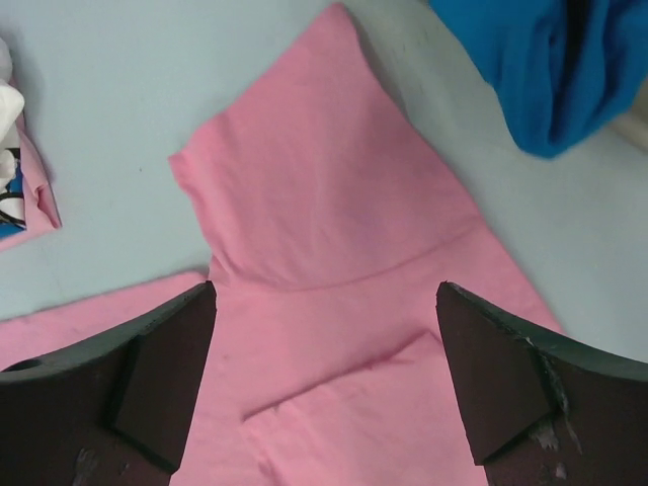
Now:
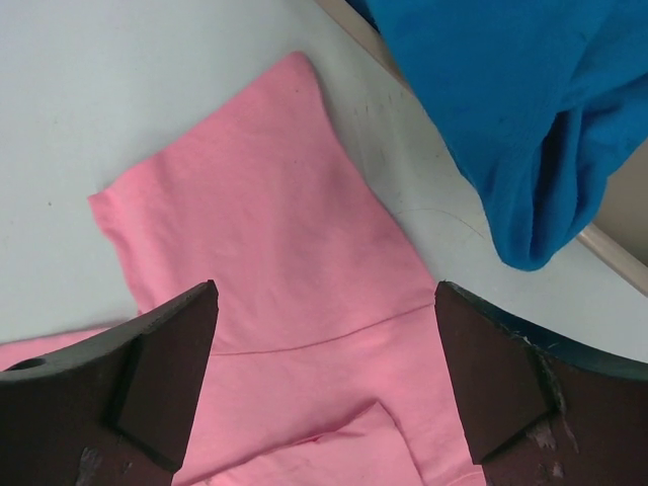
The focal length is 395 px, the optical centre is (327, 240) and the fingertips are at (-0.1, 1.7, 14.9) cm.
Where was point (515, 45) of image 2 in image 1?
out of view
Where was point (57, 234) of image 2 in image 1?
[146, 193]
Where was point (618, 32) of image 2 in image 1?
out of view
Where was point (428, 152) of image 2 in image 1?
[467, 83]
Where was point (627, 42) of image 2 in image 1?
out of view
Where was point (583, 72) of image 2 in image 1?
out of view
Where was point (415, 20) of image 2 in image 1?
out of view
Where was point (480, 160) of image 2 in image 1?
[485, 43]
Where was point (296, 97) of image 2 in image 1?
[337, 44]
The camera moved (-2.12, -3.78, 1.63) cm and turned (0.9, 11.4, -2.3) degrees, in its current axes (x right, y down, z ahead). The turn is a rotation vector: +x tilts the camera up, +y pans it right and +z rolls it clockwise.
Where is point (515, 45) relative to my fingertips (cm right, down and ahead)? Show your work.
Same point in image 1: out of view, so can't triangulate
Depth ~ 13.1 cm
Right of the camera = (x - centre x) * depth / focal length = (515 - 327) * 13.1 / 395 = 6.2 cm
Down from the camera = (y - centre y) * depth / focal length = (45 - 240) * 13.1 / 395 = -6.5 cm
Offset = (right, down, depth) - fingertips = (6.2, -6.5, 13.1) - (-0.1, 1.7, 14.9) = (6.3, -8.2, -1.8) cm
Between the fingers? no
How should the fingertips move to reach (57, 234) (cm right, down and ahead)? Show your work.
Same point in image 1: (146, 193)
Lens distortion: small
With the camera's turn undone = (146, 193) rotated by (-0.9, -11.4, 2.3) degrees = (43, 184)
Shift in y = 184 - 234 = -50 px
Pixels from centre = 184 - 240 = -56 px
Depth = (focal length * move down - pixels from centre * move ahead) / shift = (395 * (-3.78) - (-56) * 1.63) / (-50) = (-1493.1 - (-91.28)) / (-50) = -1401.82 / (-50) = 28.0 cm
Right of the camera ~ -19.5 cm
Down from the camera ~ -0.4 cm
Offset = (right, down, depth) - fingertips = (-19.5, -0.4, 28.0) - (-0.1, 1.7, 14.9) = (-19.4, -2.1, 13.1) cm
Between the fingers? no
